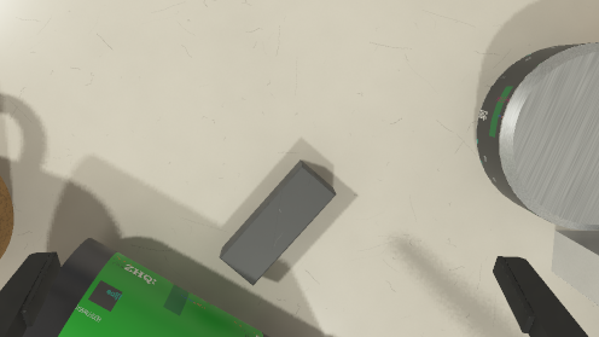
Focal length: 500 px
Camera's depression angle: 78 degrees
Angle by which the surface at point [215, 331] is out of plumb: 17 degrees
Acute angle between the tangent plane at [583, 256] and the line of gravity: 0 degrees
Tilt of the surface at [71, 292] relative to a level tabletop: 44 degrees
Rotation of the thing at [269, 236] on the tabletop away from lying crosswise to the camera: 49 degrees
